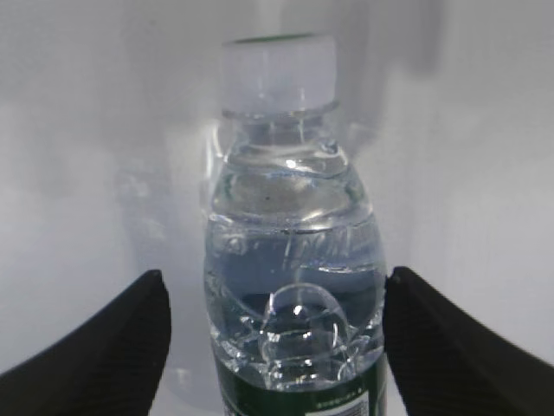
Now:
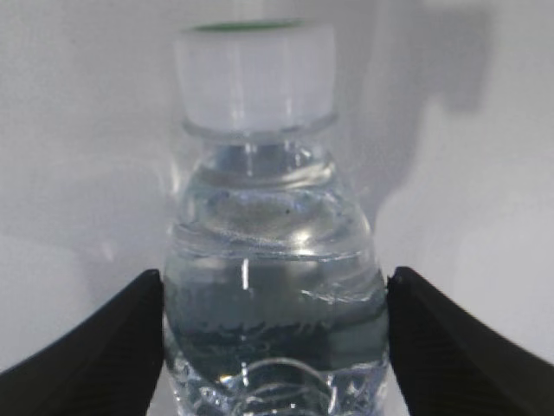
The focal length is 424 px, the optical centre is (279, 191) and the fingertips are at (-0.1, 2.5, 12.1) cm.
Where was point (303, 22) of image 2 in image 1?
[313, 34]
